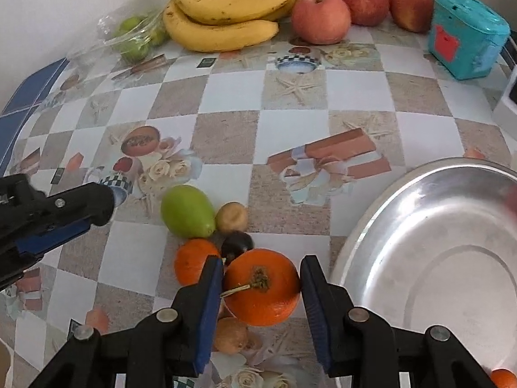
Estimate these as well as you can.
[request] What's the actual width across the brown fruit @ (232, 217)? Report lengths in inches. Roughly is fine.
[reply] 1 in
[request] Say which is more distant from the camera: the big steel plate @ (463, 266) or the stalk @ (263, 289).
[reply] the big steel plate
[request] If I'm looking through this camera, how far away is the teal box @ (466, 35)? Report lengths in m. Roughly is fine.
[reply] 0.19 m
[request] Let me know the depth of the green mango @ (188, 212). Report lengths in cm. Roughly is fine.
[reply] 19 cm
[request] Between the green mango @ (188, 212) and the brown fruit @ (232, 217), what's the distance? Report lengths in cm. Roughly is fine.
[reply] 3 cm
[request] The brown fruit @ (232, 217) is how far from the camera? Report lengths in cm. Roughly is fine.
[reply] 20 cm
